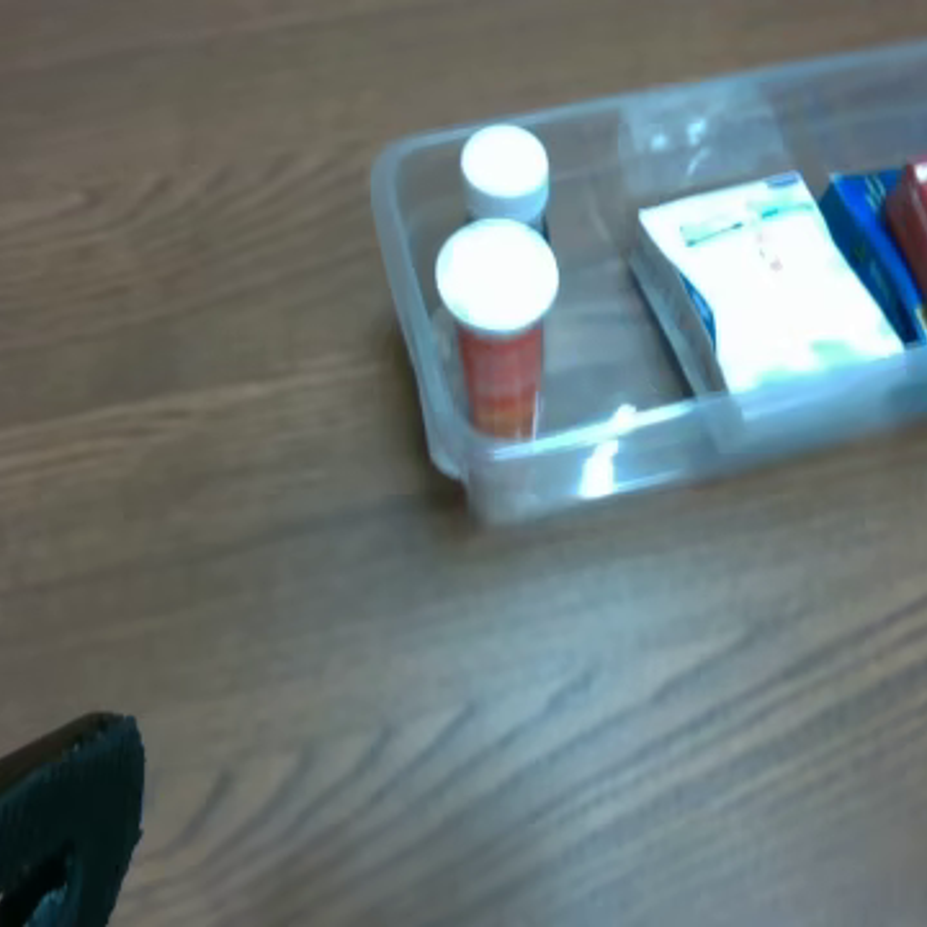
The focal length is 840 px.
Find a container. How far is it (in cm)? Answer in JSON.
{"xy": [848, 114], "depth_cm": 35.3}
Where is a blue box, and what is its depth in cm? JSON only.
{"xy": [853, 202], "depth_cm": 38.4}
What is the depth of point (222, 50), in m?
0.44
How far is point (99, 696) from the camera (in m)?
0.32
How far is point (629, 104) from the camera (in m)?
0.31
